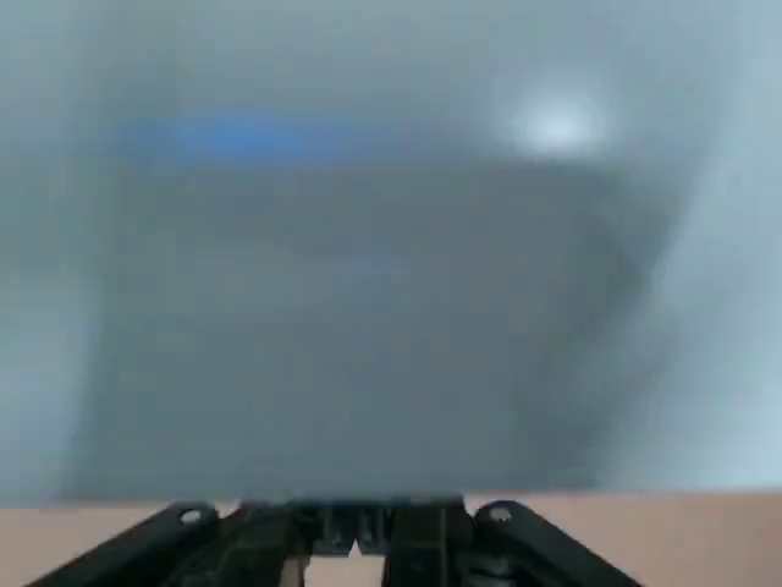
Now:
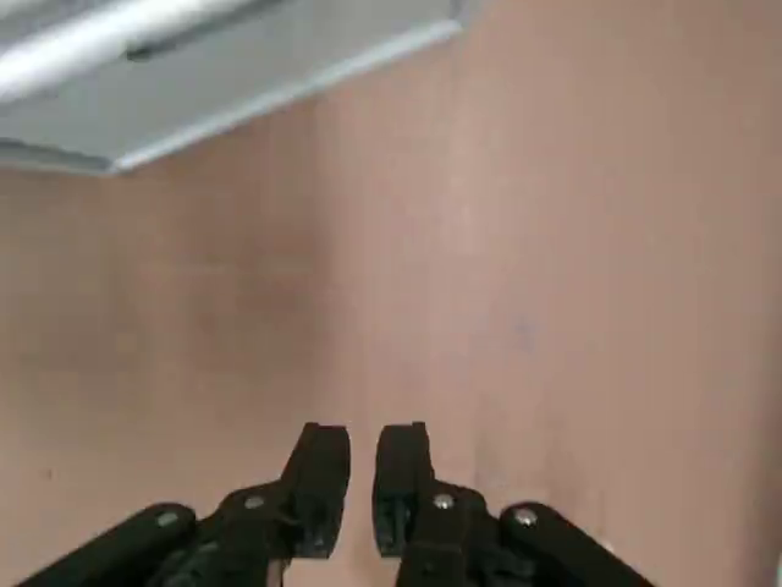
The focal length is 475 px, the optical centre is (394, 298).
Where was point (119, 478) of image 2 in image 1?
[61, 552]
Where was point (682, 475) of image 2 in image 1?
out of view
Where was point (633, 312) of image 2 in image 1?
[632, 562]
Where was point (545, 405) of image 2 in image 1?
out of view
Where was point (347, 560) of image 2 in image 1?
out of view
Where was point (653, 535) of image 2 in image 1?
out of view
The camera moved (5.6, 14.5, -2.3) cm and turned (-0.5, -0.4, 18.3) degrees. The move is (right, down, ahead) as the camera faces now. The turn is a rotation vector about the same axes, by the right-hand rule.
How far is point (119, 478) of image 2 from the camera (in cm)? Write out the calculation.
Match in image 1: (61, 552)
Lens distortion: small
Without the rotation = (61, 552) rotated by (0.5, 0.4, -18.3) degrees = (162, 636)
Disparity in y = 636 − 478 = 158 px
Pixels from centre = 636 − 298 = 338 px
Depth = (focal length × move down − pixels from centre × move ahead) / disparity = (475 × 14.5 − 338 × (-2.3)) / 158 = (6887.5 − (-777.4)) / 158 = 7664.9 / 158 = 48.5 cm
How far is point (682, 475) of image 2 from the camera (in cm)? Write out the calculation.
Match in image 1: out of view, so can't triangulate
Depth by eye ≈ 48.9 cm
